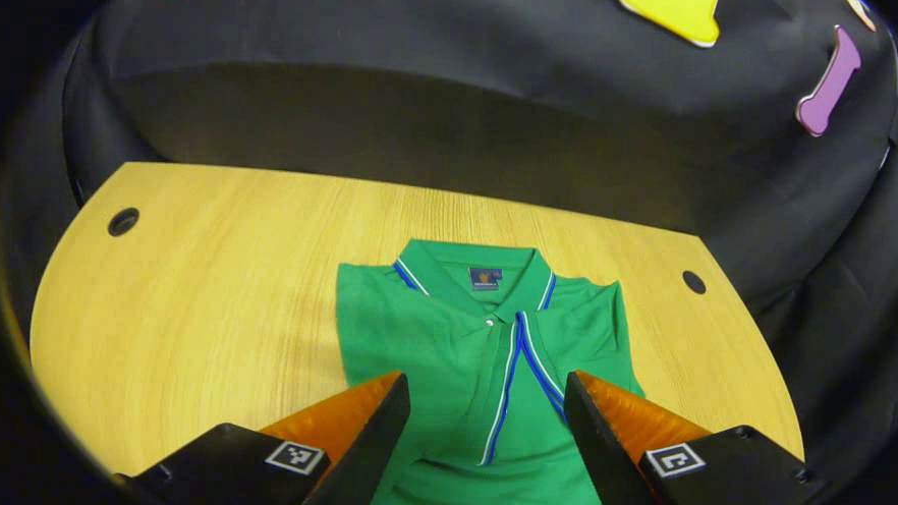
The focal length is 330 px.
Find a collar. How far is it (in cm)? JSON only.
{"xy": [424, 256], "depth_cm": 33.7}
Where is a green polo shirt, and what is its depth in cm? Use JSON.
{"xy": [464, 317], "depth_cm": 30.0}
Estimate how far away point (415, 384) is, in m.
0.245
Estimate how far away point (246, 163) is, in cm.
31.9
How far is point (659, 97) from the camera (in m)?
0.287
